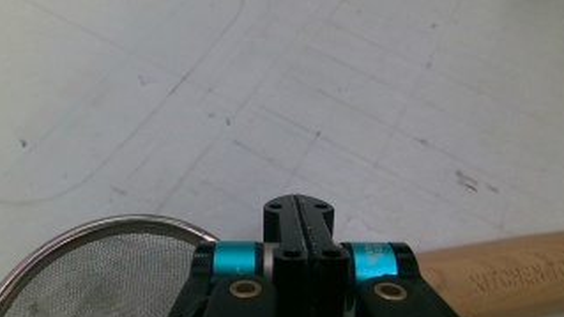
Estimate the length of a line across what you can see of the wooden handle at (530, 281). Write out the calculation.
True span ≈ 1.9 cm
Edges: (524, 238), (535, 315)
Span in pixels = √((535 − 524)² + (315 − 238)²) = 78 px
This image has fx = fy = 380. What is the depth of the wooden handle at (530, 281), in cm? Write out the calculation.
Distance from the camera = focal length × true span / span in pixels = 380 × 1.9 / 78 = 9.3 cm
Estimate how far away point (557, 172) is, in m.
0.141
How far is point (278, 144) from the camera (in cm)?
13.6
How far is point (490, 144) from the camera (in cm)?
14.5
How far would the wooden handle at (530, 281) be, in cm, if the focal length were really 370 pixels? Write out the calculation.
Distance from the camera = focal length × true span / span in pixels = 370 × 1.9 / 78 = 9.0 cm
